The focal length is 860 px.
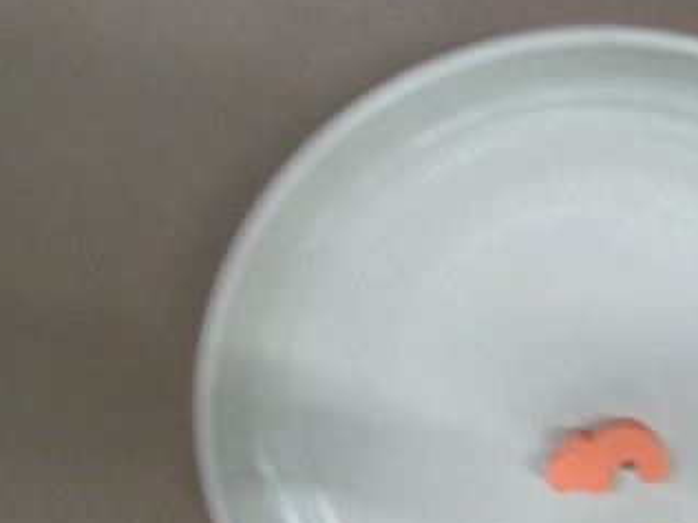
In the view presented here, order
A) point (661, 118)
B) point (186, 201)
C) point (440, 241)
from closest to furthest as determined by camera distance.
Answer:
1. point (661, 118)
2. point (440, 241)
3. point (186, 201)

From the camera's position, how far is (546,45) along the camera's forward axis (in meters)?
0.194

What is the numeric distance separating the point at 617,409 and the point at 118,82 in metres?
0.159

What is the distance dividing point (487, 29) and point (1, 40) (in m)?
0.131

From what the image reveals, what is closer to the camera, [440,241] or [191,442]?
[440,241]

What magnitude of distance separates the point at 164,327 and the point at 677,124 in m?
0.150

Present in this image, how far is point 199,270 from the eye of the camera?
24.9cm

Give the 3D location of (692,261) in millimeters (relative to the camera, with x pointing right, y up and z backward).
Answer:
(86, 1, -206)

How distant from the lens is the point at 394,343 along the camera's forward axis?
9.03 inches

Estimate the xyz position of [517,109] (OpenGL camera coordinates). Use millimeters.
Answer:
(41, 37, -207)

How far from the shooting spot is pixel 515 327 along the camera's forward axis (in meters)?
0.221

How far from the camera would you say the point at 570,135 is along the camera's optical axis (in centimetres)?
20.8

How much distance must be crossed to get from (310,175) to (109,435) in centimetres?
10.8

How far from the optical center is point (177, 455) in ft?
0.852

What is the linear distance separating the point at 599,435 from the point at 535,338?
0.031 metres

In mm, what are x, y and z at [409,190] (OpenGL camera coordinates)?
(16, 17, -219)

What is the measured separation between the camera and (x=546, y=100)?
205mm

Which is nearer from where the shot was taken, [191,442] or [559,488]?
[559,488]

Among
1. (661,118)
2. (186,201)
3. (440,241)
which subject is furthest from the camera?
(186,201)

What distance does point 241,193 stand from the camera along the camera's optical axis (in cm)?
24.2

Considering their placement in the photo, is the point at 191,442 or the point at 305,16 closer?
the point at 305,16

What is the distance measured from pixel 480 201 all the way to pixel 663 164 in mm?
46

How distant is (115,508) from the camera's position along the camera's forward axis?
0.268m
